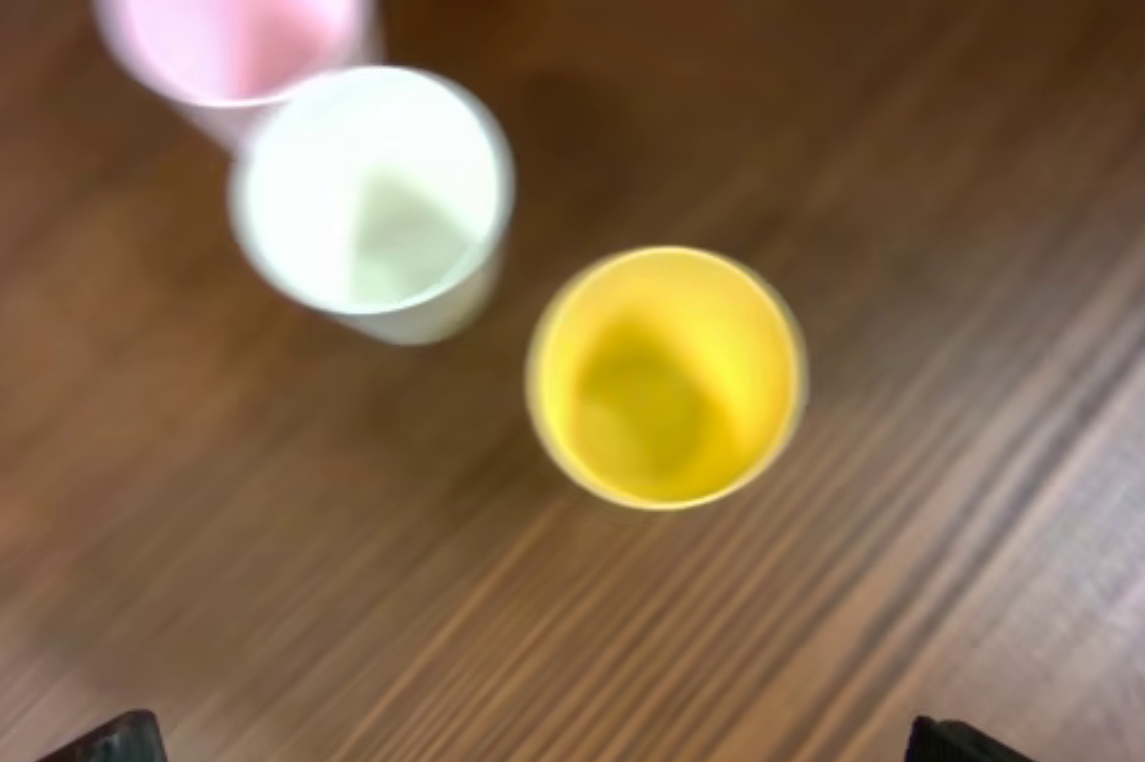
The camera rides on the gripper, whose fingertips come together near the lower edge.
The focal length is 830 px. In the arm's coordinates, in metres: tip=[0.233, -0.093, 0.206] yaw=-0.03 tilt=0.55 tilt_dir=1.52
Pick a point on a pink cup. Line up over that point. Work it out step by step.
Pink cup: at (221, 54)
Where the gripper would land: (551, 617)
Offset right in the image ≈ -0.123 m
Offset up in the image ≈ 0.205 m
Image right, in the arm's axes = (cos(yaw), sin(yaw)) = (cos(-0.03), sin(-0.03)) = (1.000, -0.030)
Image up, in the arm's axes = (-sin(yaw), cos(yaw)) = (0.030, 1.000)
Move = offset right · image right + offset up · image up = -0.123 · (1.000, -0.030) + 0.205 · (0.030, 1.000) = (-0.117, 0.209) m
Target = tip + move = (0.233, -0.093) + (-0.117, 0.209) = (0.116, 0.116) m
Distance to move = √((-0.117)² + 0.209²) = 0.240 m
Lined up before the move (within 0.02 m)? 0.240 ≥ 0.02, so no
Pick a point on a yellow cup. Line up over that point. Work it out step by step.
Yellow cup: at (667, 353)
Where the gripper would land: (551, 617)
Offset right in the image ≈ 0.044 m
Offset up in the image ≈ 0.100 m
Image right, in the arm's axes = (cos(yaw), sin(yaw)) = (cos(-0.03), sin(-0.03)) = (1.000, -0.030)
Image up, in the arm's axes = (-sin(yaw), cos(yaw)) = (0.030, 1.000)
Move = offset right · image right + offset up · image up = 0.044 · (1.000, -0.030) + 0.100 · (0.030, 1.000) = (0.047, 0.099) m
Target = tip + move = (0.233, -0.093) + (0.047, 0.099) = (0.280, 0.006) m
Distance to move = √(0.047² + 0.099²) = 0.110 m
Lined up before the move (within 0.02 m)? 0.110 ≥ 0.02, so no
